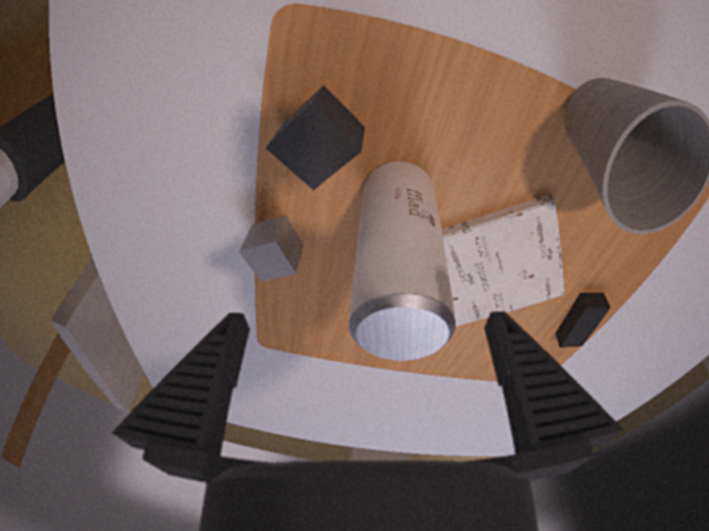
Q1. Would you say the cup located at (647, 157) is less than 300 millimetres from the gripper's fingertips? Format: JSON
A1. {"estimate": true}

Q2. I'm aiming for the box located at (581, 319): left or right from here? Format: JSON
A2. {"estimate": "right"}

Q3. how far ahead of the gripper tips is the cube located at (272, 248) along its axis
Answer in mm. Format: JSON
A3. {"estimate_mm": 128}

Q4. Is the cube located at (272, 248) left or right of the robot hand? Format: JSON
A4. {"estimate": "left"}

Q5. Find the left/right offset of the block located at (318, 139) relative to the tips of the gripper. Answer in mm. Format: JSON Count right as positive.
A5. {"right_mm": -28}

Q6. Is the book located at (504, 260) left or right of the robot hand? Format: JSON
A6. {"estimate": "right"}

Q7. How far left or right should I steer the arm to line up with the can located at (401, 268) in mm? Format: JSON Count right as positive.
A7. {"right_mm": 16}

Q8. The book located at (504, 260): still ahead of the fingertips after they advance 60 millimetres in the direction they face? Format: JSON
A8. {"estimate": true}

